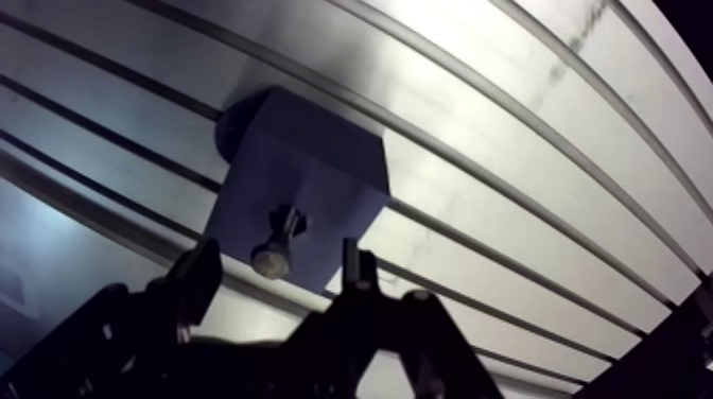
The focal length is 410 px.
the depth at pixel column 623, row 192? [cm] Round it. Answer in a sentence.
The distance from the camera to pixel column 623, row 192 is 27cm.

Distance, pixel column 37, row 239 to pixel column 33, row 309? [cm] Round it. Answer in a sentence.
Pixel column 33, row 309 lies at a distance from pixel column 37, row 239 of about 12cm.

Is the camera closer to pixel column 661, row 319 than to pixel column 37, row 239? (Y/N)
N

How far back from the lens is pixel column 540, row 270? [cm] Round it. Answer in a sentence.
The camera is separated from pixel column 540, row 270 by 31cm.

